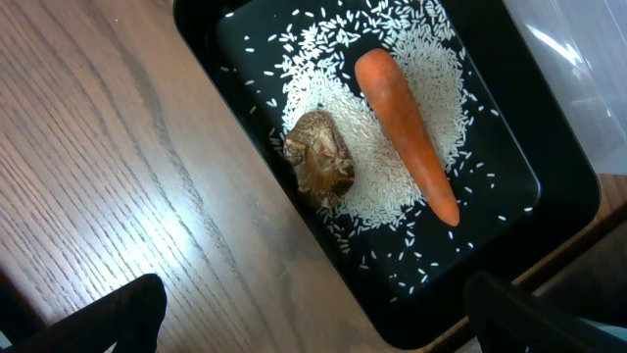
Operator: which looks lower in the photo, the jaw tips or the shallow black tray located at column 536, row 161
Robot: The jaw tips
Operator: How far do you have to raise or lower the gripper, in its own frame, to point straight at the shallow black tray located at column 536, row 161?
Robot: 2.7 centimetres down
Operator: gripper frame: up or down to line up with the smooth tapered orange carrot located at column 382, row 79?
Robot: Up
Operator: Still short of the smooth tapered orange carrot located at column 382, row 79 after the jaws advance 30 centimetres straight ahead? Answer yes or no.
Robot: No
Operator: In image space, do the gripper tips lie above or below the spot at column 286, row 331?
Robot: Above
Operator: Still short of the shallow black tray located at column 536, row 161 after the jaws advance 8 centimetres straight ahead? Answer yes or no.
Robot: Yes
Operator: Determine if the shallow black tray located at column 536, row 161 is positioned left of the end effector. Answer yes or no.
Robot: No
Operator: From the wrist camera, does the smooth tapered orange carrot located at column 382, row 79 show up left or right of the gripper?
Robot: right
